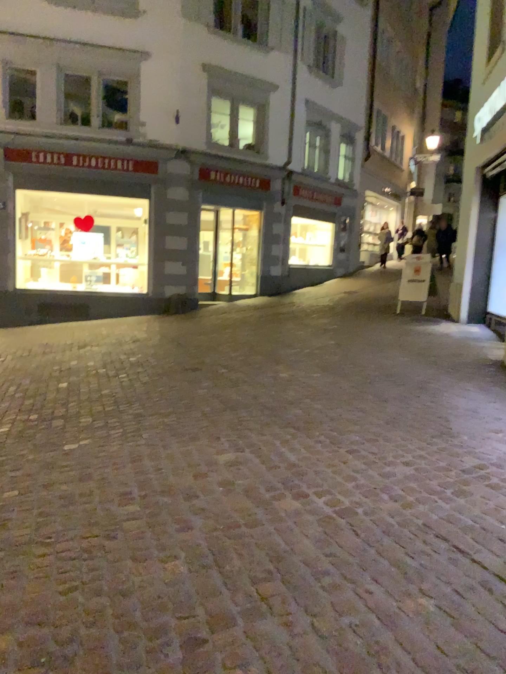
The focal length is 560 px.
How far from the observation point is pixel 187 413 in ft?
14.8

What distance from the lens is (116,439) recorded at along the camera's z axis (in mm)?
3992

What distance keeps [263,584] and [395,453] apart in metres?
1.53

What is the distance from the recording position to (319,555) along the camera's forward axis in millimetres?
2312

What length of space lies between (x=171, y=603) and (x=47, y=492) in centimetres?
141

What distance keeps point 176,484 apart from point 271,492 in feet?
1.84

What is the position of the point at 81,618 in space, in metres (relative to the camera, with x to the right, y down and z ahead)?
(-0.61, 1.05, 2.02)

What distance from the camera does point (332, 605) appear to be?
1.98 meters

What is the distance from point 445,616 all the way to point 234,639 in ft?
2.35

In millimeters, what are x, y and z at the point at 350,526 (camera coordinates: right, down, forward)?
(447, 894, 2533)

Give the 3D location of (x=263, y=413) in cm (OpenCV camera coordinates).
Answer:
(9, 66, 439)

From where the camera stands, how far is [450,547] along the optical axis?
231 cm

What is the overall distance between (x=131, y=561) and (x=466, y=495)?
1641mm

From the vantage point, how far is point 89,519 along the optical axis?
9.25ft

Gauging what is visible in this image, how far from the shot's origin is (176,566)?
2.32 meters

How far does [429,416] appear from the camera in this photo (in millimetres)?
4133

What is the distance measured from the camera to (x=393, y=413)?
4.24 metres
